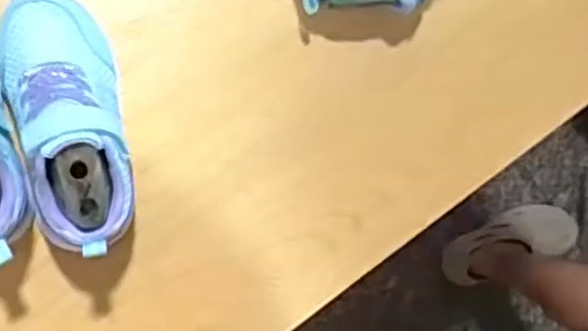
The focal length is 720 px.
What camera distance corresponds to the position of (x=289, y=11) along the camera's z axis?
19.04 inches

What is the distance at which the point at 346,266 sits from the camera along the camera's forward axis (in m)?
0.488

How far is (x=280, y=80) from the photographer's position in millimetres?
483

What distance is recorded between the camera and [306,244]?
0.480 m

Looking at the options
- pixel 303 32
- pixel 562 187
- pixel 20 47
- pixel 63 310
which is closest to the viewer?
pixel 20 47

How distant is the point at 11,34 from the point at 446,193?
0.995ft

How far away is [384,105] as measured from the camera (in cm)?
50.8

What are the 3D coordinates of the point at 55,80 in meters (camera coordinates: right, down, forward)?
(-0.132, -0.047, 0.383)

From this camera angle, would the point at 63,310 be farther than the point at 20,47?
Yes

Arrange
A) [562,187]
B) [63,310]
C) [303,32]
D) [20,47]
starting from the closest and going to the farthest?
[20,47], [63,310], [303,32], [562,187]

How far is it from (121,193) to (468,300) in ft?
3.503

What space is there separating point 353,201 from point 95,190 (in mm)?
188

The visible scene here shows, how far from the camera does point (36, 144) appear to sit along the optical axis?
1.198 ft

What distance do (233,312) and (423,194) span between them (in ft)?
0.502

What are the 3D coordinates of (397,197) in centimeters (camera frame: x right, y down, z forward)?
(6.8, 2.1, 50.4)

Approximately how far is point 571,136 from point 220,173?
115.6 cm

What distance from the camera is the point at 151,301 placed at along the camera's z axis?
0.451 m

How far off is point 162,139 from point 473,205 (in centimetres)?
100.3

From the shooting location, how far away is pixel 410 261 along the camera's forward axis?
133.8 centimetres

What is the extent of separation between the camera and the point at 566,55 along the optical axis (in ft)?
1.764

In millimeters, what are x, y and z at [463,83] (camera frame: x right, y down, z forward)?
(115, -57, 524)

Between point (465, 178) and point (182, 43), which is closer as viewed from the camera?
point (182, 43)

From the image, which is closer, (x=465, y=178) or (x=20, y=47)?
(x=20, y=47)
